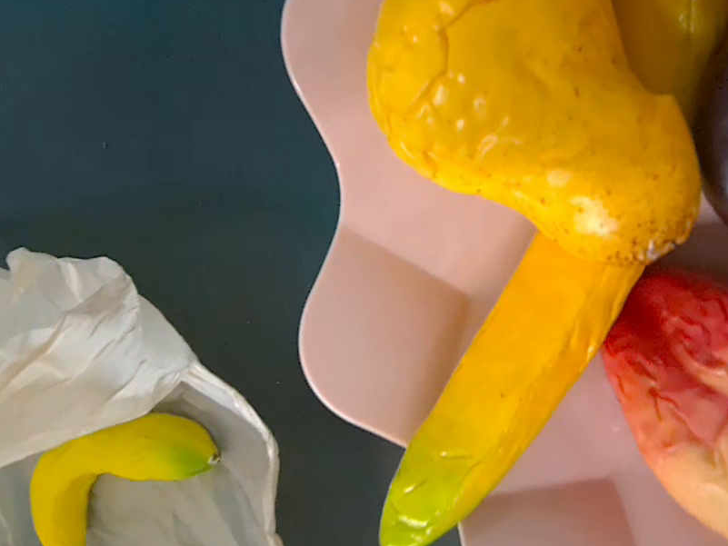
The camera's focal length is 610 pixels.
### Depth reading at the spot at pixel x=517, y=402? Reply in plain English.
I'd say 15.8 cm.

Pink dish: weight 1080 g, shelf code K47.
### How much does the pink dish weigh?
The pink dish weighs 1080 g.

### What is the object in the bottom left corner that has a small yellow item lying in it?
It is a crumpled white bag.

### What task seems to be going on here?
Pieces of fake fruit seem to be being moved between a bag and a dish.

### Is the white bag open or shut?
The white bag is open.

